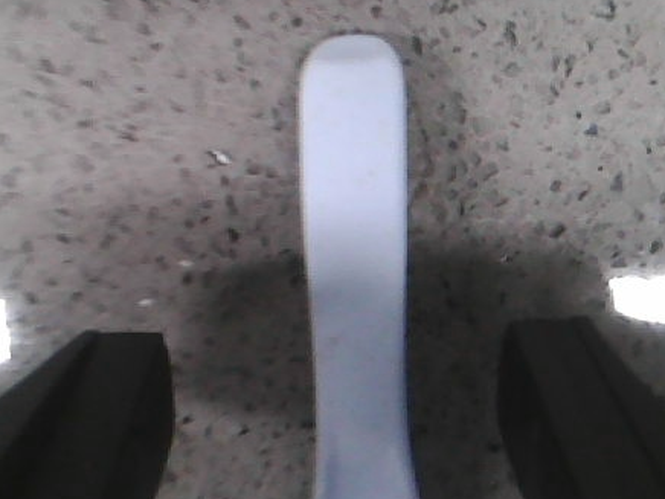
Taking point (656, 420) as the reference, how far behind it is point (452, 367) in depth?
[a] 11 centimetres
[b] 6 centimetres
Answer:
b
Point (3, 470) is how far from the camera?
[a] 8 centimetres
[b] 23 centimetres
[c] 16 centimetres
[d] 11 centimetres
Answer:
a
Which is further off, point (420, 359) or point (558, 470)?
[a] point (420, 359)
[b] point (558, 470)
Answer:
a
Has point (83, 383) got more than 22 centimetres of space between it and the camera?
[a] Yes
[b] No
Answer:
b
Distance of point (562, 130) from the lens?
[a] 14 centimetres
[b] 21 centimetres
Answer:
a
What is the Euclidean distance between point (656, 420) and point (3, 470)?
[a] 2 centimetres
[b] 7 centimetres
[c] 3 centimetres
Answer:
b
